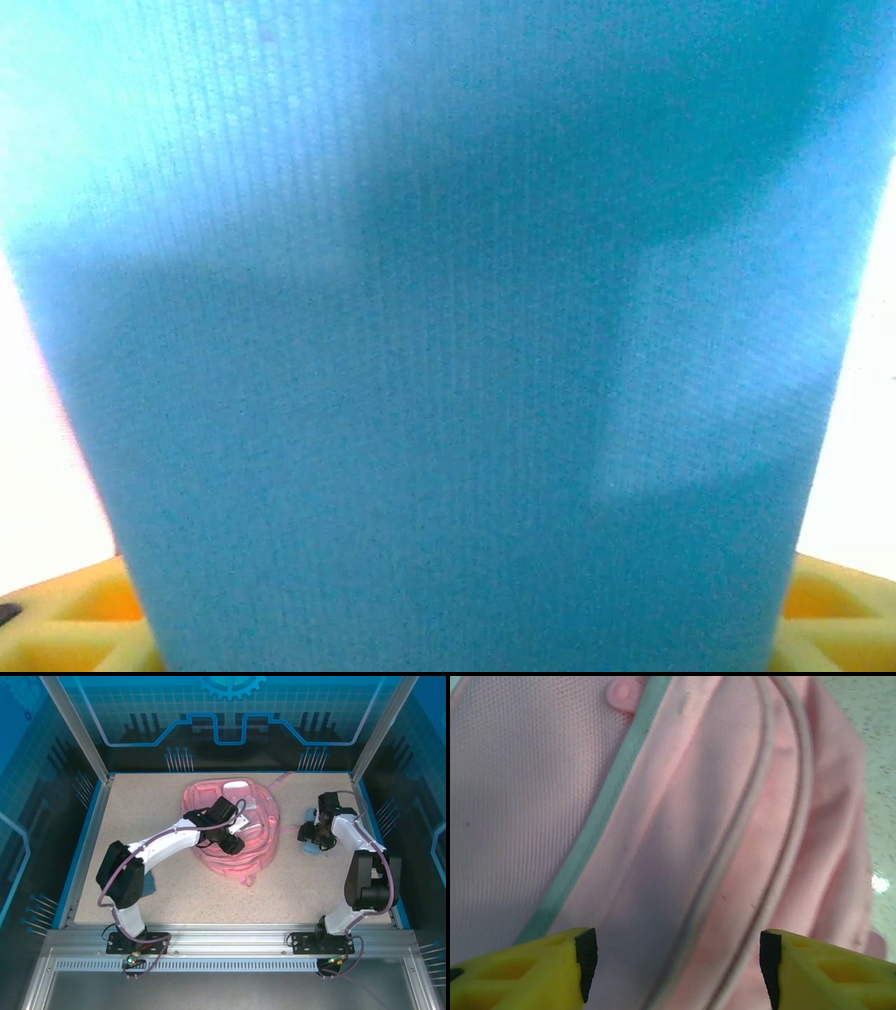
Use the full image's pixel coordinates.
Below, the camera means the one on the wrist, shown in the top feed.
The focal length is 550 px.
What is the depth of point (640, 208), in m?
0.047
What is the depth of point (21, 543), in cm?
19.3
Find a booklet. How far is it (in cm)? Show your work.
Pixel: (448, 349)
Edges: (37, 336), (848, 336)
Span in the image = 848 - 37 = 811 px
Real span ~ 7.6 cm
Depth = focal length * real span / span in the image = 550 * 7.6 / 811 = 5.2 cm
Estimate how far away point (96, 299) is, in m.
0.048
